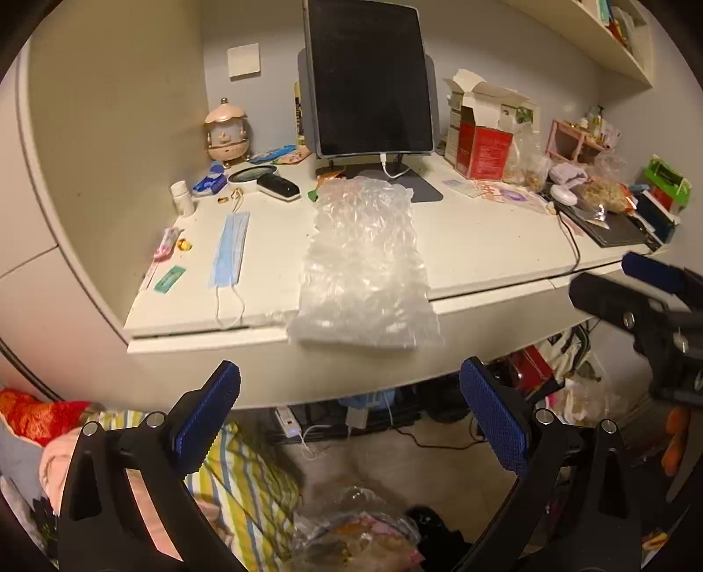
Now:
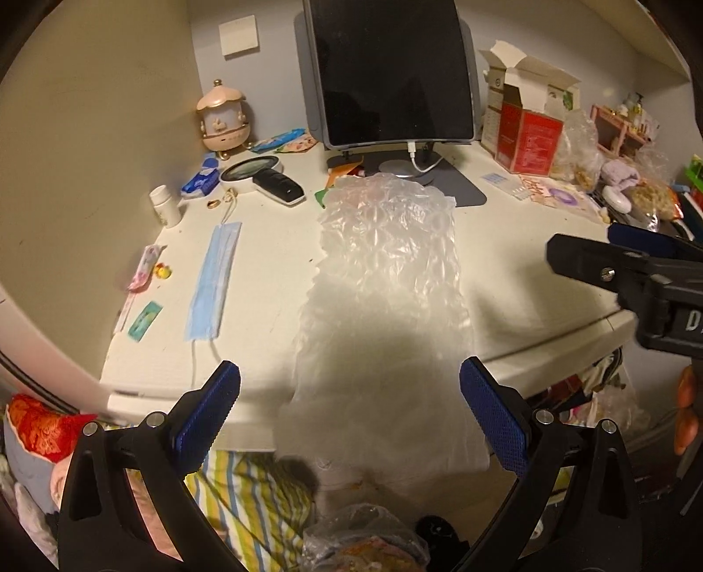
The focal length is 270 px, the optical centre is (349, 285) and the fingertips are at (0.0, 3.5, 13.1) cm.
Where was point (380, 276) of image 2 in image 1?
[359, 242]
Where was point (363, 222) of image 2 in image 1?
[346, 206]
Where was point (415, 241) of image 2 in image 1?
[384, 218]
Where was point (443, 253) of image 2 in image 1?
[403, 224]
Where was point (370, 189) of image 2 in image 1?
[351, 185]
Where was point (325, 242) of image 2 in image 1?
[318, 222]
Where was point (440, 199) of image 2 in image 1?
[402, 190]
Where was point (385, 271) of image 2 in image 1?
[362, 239]
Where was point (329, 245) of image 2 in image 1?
[321, 223]
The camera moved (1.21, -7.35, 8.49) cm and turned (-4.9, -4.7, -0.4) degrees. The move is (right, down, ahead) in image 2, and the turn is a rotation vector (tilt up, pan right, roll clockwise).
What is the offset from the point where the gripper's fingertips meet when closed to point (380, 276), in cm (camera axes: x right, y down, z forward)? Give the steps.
Match in image 1: (359, 242)
Lens distortion: small
Corrected for the turn = (359, 242) rotated by (4.9, 4.7, 0.4) degrees = (382, 218)
Disparity in y = 218 − 276 = -58 px
Pixels from centre = 218 − 285 = -67 px
Depth = (focal length × move down − pixels from centre × move ahead) ÷ disparity = (270 × (-7.35) − (-67) × 8.49) ÷ (-58) = (-1984.5 − (-568.83)) ÷ (-58) = -1415.67 ÷ (-58) = 24.4 cm
Right of the camera = (x − centre x) × depth ÷ focal length = (380 − 349) × 24.4 ÷ 270 = 2.8 cm
Down from the camera = (y − centre y) × depth ÷ focal length = (276 − 285) × 24.4 ÷ 270 = -0.8 cm
Offset = (right, down, depth) − fingertips = (2.8, -0.8, 24.4) − (0.0, 3.5, 13.1) = (2.8, -4.3, 11.3) cm
Is that point where the fingertips would close? no
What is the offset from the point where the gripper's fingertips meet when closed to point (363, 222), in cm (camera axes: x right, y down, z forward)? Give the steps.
Match in image 1: (346, 206)
Lens distortion: small
Corrected for the turn = (346, 206) rotated by (4.9, 4.7, 0.4) degrees = (369, 180)
Disparity in y = 180 − 222 = -42 px
Pixels from centre = 180 − 285 = -105 px
Depth = (focal length × move down − pixels from centre × move ahead) ÷ disparity = (270 × (-7.35) − (-105) × 8.49) ÷ (-42) = (-1984.5 − (-891.45)) ÷ (-42) = -1093.05 ÷ (-42) = 26.0 cm
Right of the camera = (x − centre x) × depth ÷ focal length = (363 − 349) × 26.0 ÷ 270 = 1.3 cm
Down from the camera = (y − centre y) × depth ÷ focal length = (222 − 285) × 26.0 ÷ 270 = -6.1 cm
Offset = (right, down, depth) − fingertips = (1.3, -6.1, 26.0) − (0.0, 3.5, 13.1) = (1.3, -9.6, 12.9) cm
Is that point where the fingertips would close? no
